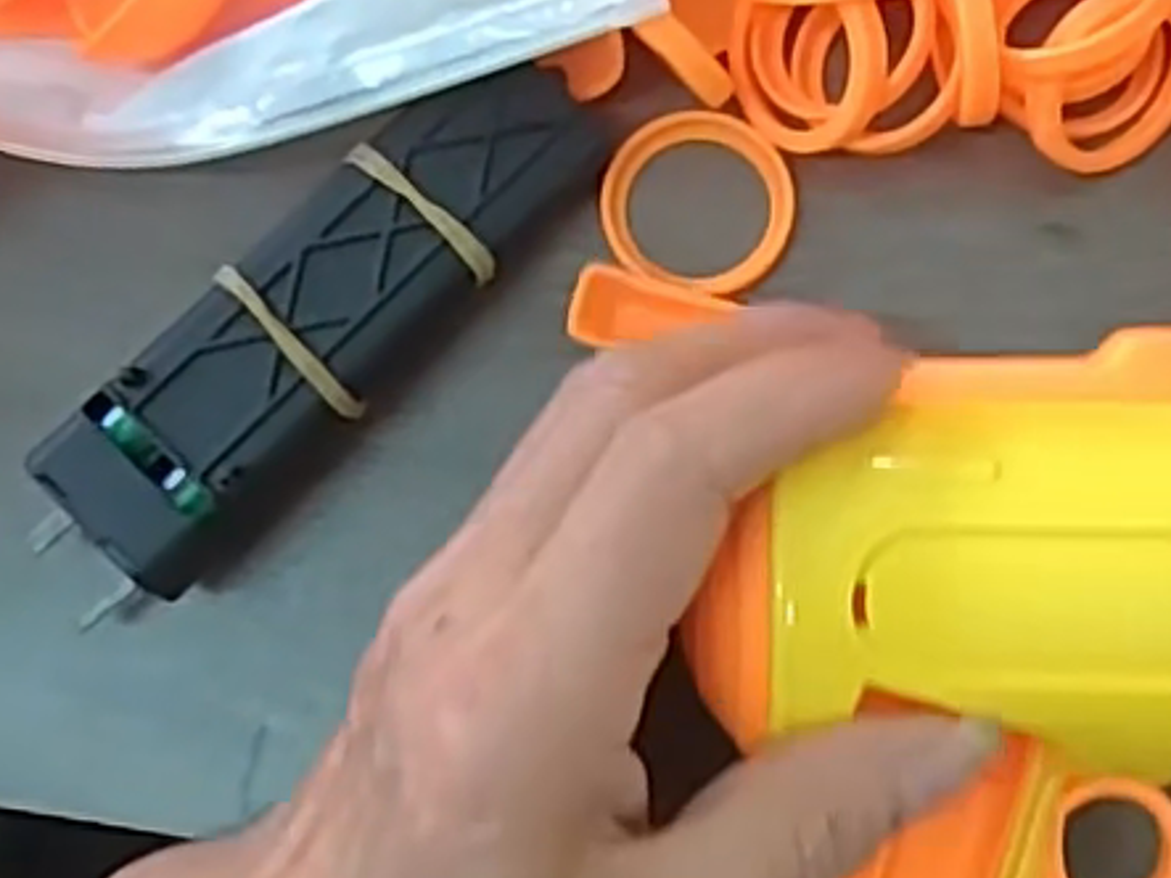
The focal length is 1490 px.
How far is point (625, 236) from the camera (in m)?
0.27
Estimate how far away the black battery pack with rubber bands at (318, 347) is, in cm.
26.2
